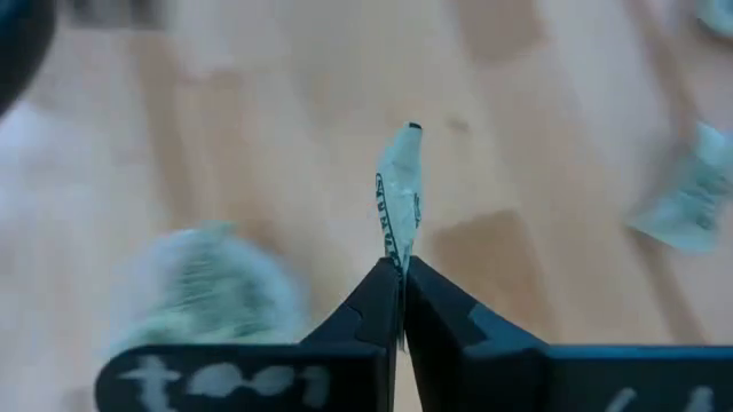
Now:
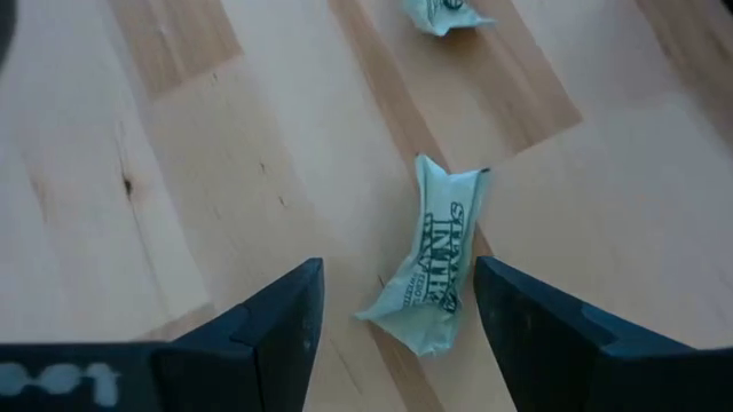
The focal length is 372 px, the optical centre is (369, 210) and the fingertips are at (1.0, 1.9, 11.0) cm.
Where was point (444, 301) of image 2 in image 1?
[701, 221]
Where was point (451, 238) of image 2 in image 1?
[721, 179]
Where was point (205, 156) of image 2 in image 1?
[517, 110]
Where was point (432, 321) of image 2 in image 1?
[694, 232]
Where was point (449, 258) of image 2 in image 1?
[715, 192]
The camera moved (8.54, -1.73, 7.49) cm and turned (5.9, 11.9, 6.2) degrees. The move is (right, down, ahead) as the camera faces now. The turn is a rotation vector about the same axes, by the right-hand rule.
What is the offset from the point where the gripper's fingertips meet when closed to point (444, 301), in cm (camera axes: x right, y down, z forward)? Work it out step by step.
Same point in image 1: (701, 221)
Lens distortion: small
Corrected for the turn = (701, 221) rotated by (-5.9, -11.9, -6.2) degrees = (585, 228)
Shift in x = 585 - 444 = 141 px
Pixels from centre = 585 - 369 = 216 px
Depth = (focal length · move right - pixels from centre · move ahead) / shift = (372 · 8.54 - 216 · 7.49) / 141 = (3176.88 - 1617.84) / 141 = 1559.04 / 141 = 11.1 cm
Right of the camera = (x - centre x) · depth / focal length = (444 - 369) · 11.1 / 372 = 2.2 cm
Down from the camera = (y - centre y) · depth / focal length = (301 - 210) · 11.1 / 372 = 2.7 cm
Offset = (right, down, depth) - fingertips = (2.2, 2.7, 11.1) - (1.0, 1.9, 11.0) = (1.2, 0.8, 0.1) cm
Between the fingers? yes
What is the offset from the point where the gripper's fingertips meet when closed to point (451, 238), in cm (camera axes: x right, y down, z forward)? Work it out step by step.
Same point in image 1: (721, 179)
Lens distortion: small
Corrected for the turn = (721, 179) rotated by (-5.9, -11.9, -6.2) degrees = (593, 191)
Shift in x = 593 - 451 = 142 px
Pixels from centre = 593 - 369 = 224 px
Depth = (focal length · move right - pixels from centre · move ahead) / shift = (372 · 8.54 - 224 · 7.49) / 142 = (3176.88 - 1677.76) / 142 = 1499.12 / 142 = 10.6 cm
Right of the camera = (x - centre x) · depth / focal length = (451 - 369) · 10.6 / 372 = 2.3 cm
Down from the camera = (y - centre y) · depth / focal length = (238 - 210) · 10.6 / 372 = 0.8 cm
Offset = (right, down, depth) - fingertips = (2.3, 0.8, 10.6) - (1.0, 1.9, 11.0) = (1.3, -1.1, -0.4) cm
Between the fingers? maybe
